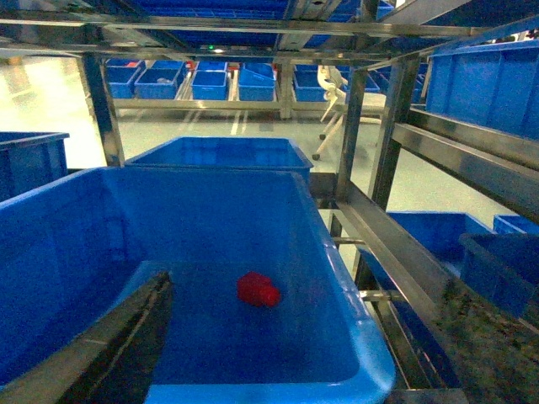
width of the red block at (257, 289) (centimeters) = 4.5
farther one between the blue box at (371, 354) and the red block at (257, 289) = red block
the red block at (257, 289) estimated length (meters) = 0.065
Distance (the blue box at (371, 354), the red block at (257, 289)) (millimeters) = 310
